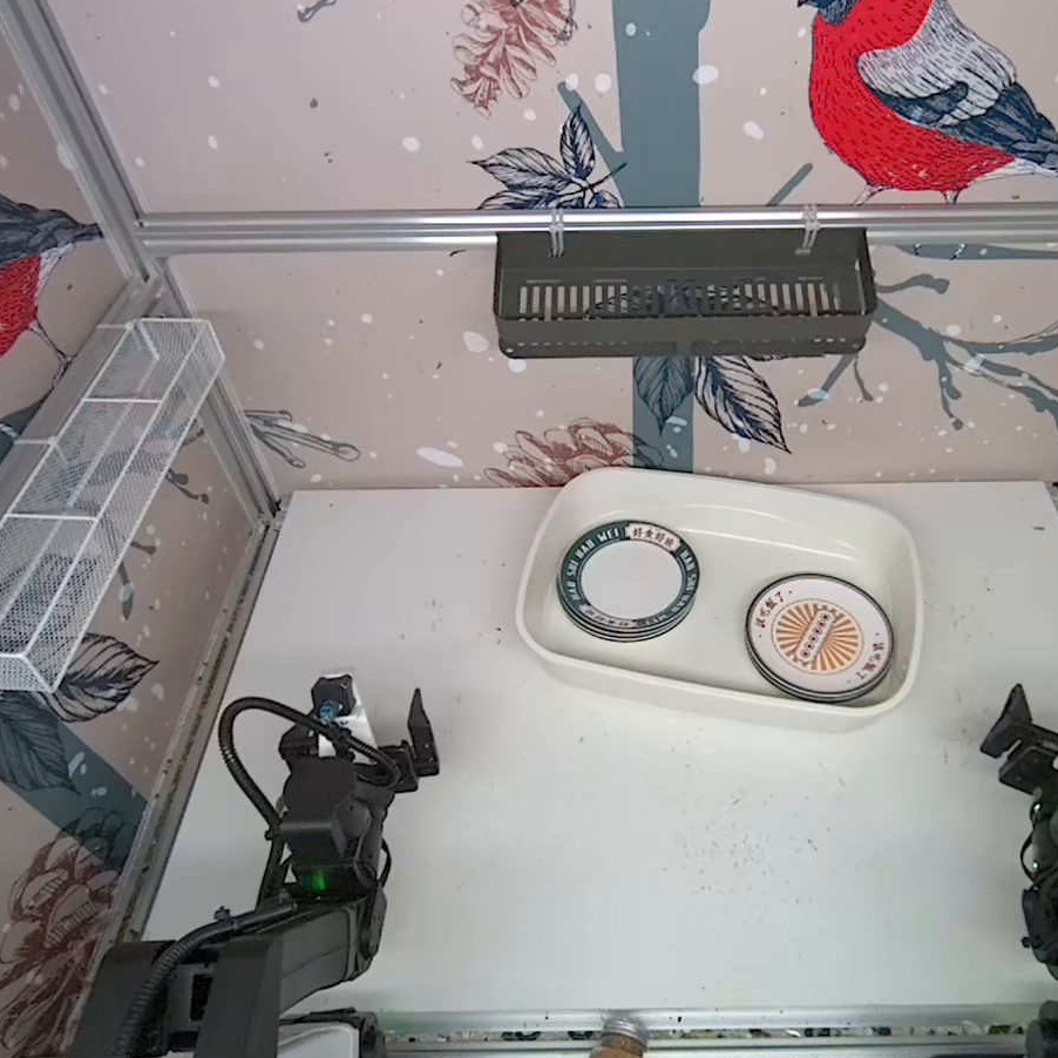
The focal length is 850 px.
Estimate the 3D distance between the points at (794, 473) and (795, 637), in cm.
30.9
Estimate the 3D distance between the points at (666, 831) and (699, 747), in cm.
10.9
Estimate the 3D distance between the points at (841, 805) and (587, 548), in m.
0.451
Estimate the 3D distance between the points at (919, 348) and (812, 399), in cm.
14.9
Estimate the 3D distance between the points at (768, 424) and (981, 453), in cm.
31.2
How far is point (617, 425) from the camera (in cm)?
120.1
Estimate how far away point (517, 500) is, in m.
1.261
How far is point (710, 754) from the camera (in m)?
0.969
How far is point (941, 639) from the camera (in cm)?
108.2
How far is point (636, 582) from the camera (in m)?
1.104
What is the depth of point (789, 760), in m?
0.964
